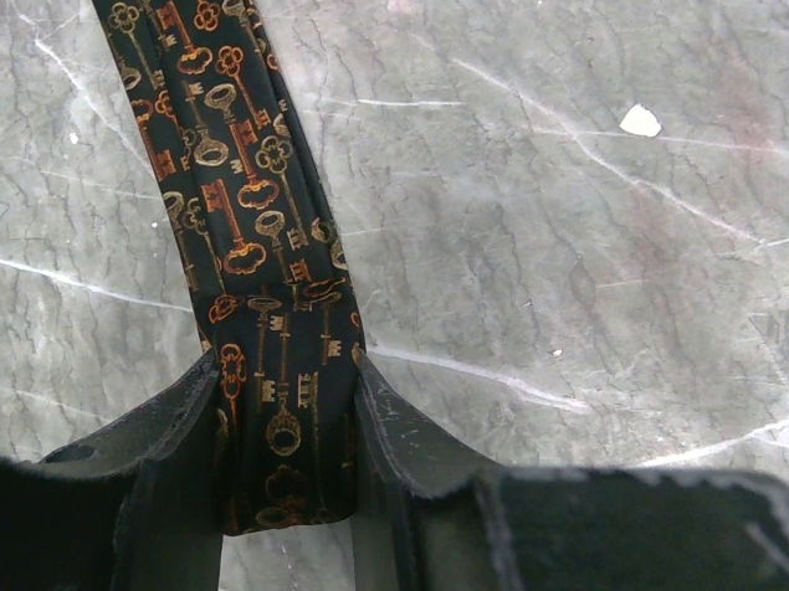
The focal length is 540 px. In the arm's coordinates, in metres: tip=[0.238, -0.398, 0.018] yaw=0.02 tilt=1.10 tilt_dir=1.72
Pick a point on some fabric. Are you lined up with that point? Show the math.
Fabric: pixel (254, 227)
Going straight down, the gripper lands at: (294, 359)
Error right in the picture ~ -0.014 m
Error up in the picture ~ 0.038 m
Picture right, in the arm's axes = (cos(yaw), sin(yaw)) = (cos(0.02), sin(0.02)) = (1.000, 0.020)
Picture up, in the arm's axes = (-sin(yaw), cos(yaw)) = (-0.020, 1.000)
Move = error right * picture right + error up * picture up = -0.014 * (1.000, 0.020) + 0.038 * (-0.020, 1.000) = (-0.015, 0.038) m
Target = tip + move = (0.238, -0.398) + (-0.015, 0.038) = (0.223, -0.360) m
Length of the move = sqrt((-0.015)**2 + 0.038**2) = 0.041 m
Lined up (within 0.02 m)? 0.041 >= 0.02, so no
